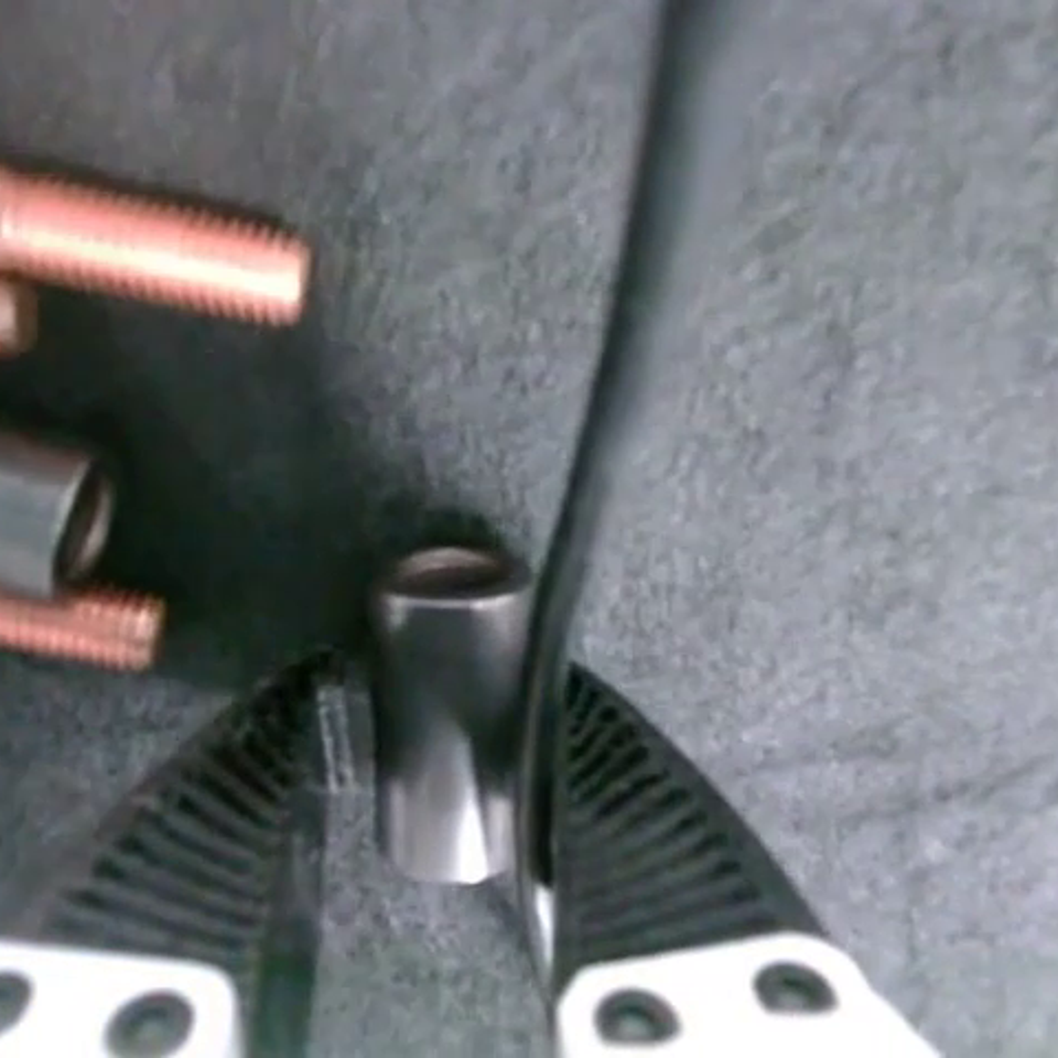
What's the actual width across the short dark sleeve at pixel (450, 728)?
1.5 centimetres
Please, the length of the short dark sleeve at pixel (450, 728)?
A. 3.8 centimetres B. 15.9 centimetres C. 7.7 centimetres
A. 3.8 centimetres
What's the depth to the short dark sleeve at pixel (450, 728)?
A. 10.7 centimetres B. 45.4 centimetres C. 22.1 centimetres D. 93.3 centimetres
A. 10.7 centimetres
